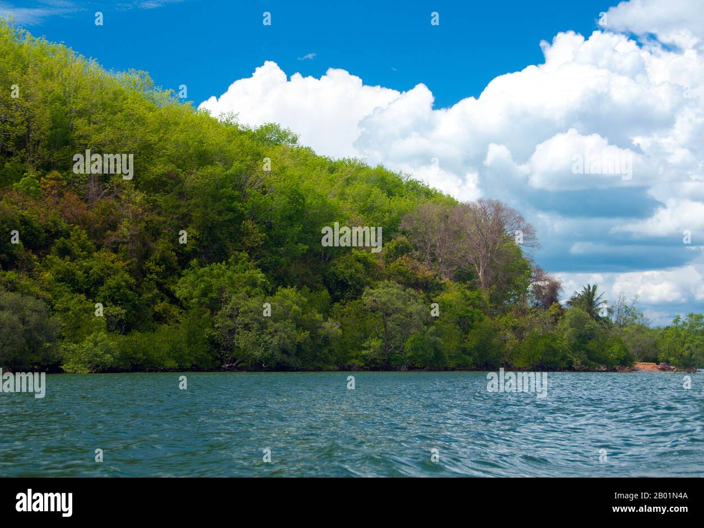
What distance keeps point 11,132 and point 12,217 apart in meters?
16.1

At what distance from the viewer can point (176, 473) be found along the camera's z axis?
15857 millimetres

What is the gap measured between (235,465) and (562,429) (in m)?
14.4

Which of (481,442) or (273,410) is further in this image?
(273,410)

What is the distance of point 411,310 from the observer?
260 feet

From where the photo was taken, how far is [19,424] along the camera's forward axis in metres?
23.4

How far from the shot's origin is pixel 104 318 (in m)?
61.5

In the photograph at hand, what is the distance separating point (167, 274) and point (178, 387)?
1350 inches

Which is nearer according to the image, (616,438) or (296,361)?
(616,438)

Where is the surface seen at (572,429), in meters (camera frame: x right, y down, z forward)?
(8.71, 6.54, 26.05)

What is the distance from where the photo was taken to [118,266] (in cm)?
6680

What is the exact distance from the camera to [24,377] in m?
50.6

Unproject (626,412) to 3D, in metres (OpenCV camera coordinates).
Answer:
(13.77, 7.45, 33.13)

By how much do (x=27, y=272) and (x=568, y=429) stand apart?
2125 inches

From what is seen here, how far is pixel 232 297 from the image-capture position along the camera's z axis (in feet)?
230

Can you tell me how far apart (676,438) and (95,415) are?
22257mm

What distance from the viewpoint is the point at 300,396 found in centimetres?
3872

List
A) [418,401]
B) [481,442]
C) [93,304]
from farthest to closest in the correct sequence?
[93,304], [418,401], [481,442]

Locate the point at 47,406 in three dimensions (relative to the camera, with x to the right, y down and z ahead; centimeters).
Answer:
(-1369, 643, 2971)

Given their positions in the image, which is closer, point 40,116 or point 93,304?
point 93,304

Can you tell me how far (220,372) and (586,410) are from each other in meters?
40.9

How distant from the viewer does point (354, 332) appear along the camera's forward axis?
77688mm
